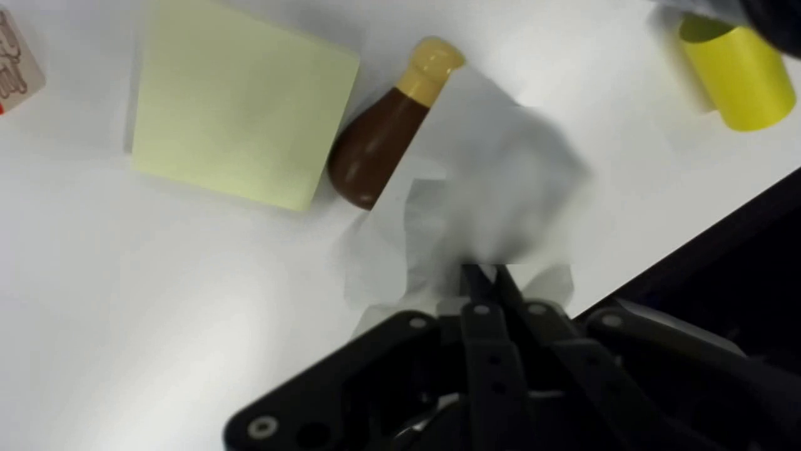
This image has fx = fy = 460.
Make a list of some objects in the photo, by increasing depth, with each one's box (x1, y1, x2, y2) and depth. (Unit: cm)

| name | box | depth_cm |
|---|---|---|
| yellow sticky note pad | [133, 0, 359, 210] | 18.9 |
| yellow cylinder | [679, 15, 796, 132] | 19.9 |
| brown toy bottle | [327, 38, 465, 210] | 20.7 |

